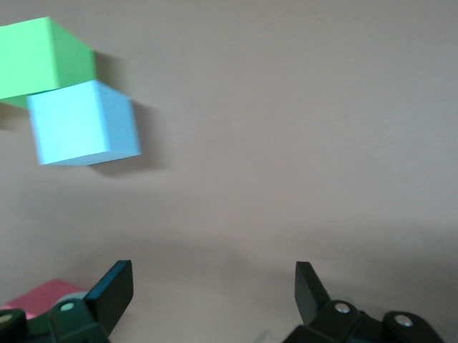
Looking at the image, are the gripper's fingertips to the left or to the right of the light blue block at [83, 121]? right
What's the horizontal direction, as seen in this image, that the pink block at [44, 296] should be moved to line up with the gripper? right
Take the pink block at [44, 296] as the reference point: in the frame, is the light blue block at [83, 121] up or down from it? up
